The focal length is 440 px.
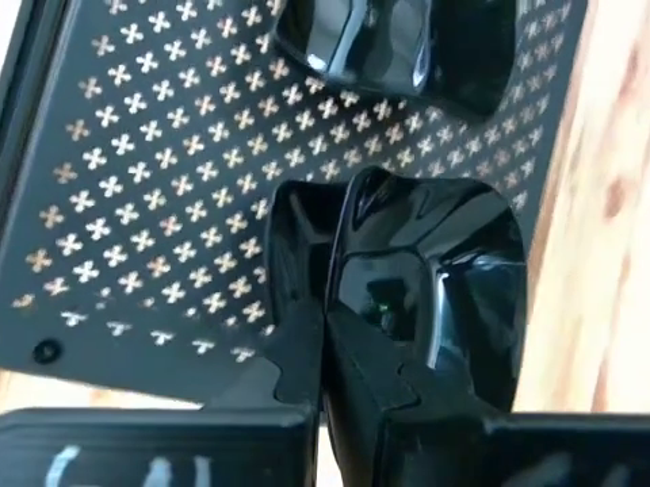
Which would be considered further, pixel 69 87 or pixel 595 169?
pixel 595 169

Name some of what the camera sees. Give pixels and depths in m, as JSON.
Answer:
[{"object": "glossy black mini shaped plate", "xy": [446, 271], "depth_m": 0.138}]

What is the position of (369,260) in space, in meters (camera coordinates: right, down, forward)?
(0.012, 0.005, 0.128)

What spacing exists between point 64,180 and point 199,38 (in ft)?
0.240

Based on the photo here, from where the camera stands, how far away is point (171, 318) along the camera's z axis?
0.162 metres

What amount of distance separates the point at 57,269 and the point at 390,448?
13.6 centimetres

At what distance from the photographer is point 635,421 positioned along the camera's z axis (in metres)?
0.038

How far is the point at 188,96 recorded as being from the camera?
163 millimetres

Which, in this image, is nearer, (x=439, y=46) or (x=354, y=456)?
(x=354, y=456)

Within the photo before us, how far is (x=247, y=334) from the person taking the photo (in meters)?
0.172

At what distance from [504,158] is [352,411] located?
0.169 meters

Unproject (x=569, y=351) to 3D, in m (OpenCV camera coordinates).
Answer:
(0.217, 0.096, 0.407)

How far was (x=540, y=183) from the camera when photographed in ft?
0.715

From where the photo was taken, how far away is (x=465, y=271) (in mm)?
140

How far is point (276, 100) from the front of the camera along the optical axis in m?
0.174

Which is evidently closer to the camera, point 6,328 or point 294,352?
point 294,352

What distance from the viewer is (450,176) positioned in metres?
0.200

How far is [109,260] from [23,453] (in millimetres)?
133
